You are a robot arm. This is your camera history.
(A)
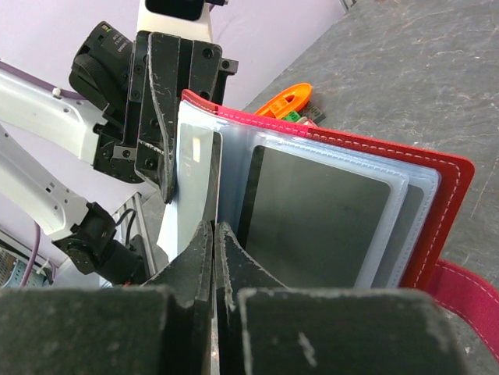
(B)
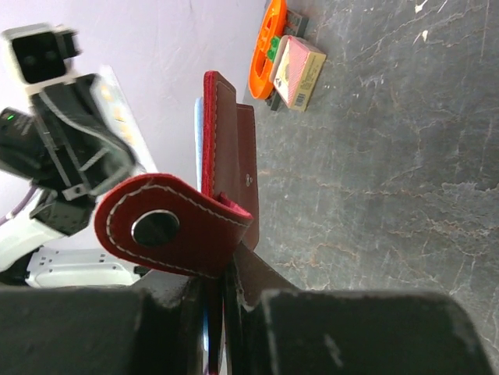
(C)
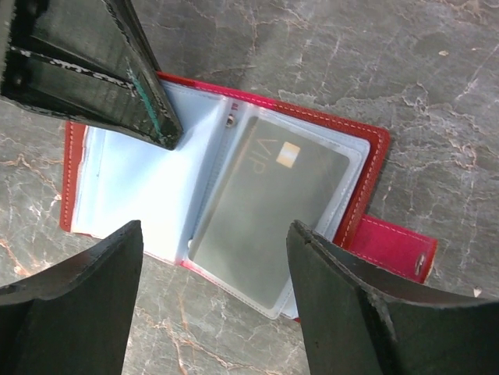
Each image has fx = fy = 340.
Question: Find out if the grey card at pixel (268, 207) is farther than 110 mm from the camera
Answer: yep

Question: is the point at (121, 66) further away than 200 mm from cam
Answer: nope

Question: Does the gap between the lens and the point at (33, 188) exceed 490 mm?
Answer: nope

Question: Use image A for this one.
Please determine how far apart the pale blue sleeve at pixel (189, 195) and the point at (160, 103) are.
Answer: 76 mm

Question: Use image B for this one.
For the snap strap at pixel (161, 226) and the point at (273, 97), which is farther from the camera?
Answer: the point at (273, 97)

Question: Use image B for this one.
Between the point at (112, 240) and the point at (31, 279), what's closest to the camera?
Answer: the point at (112, 240)

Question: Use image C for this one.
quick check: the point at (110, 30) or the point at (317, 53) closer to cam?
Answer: the point at (110, 30)

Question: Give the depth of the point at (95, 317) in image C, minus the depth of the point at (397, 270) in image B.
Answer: -131 mm

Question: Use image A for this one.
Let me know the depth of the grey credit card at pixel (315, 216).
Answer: 137 mm

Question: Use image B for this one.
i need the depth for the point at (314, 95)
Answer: 380 mm

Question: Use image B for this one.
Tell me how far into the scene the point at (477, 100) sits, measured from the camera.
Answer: 185 mm

